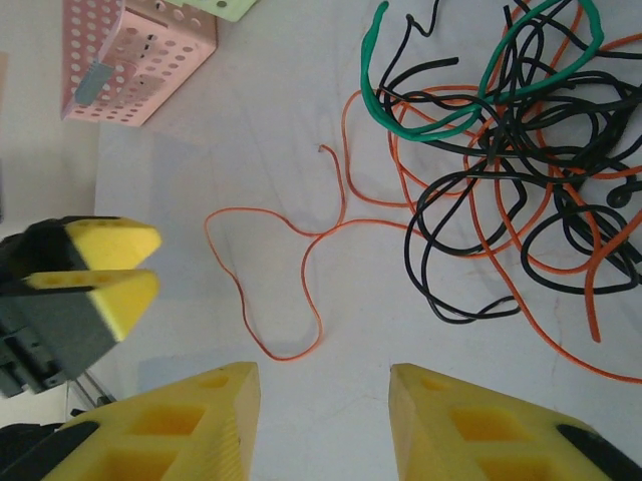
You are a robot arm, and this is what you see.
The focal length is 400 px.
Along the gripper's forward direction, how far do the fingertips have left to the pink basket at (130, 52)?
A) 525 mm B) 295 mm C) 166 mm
B
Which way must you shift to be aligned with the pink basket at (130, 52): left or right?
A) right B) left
B
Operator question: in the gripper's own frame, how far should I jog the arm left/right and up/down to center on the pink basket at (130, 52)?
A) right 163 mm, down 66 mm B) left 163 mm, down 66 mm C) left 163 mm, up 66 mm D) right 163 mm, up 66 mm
C
